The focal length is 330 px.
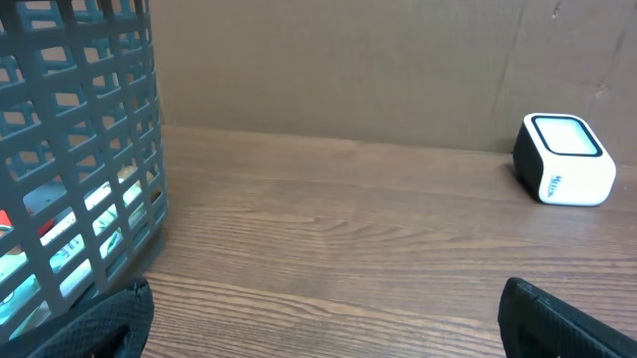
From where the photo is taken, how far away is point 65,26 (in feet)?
0.62

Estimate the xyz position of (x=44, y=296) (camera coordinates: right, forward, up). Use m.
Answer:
(-0.163, 0.195, -0.070)

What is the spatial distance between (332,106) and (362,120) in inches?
2.47

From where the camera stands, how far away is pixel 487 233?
0.39m

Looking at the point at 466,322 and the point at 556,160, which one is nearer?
the point at 466,322

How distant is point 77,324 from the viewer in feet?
0.23

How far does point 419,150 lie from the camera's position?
1.924 feet

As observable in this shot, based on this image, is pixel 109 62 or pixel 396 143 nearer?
pixel 109 62

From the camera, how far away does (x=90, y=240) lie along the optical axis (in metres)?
0.23

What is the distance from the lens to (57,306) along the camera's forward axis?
0.21 m

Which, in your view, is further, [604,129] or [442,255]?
[604,129]

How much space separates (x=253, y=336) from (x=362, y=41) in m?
0.47

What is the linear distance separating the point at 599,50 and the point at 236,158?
58.1 cm

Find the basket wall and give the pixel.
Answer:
(69,148)

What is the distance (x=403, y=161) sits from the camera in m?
0.55

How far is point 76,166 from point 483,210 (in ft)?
1.42

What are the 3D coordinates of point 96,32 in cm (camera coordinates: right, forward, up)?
(-14.2, 21.1, 9.4)

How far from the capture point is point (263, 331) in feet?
0.90
